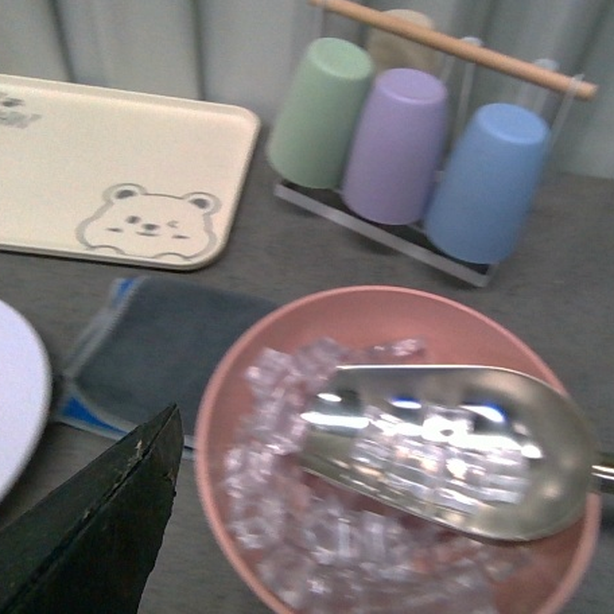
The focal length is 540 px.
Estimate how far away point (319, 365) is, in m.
0.31
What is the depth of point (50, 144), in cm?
55.1
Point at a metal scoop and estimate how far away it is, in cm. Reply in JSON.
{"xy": [475, 449], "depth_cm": 28.0}
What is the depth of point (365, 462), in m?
0.28
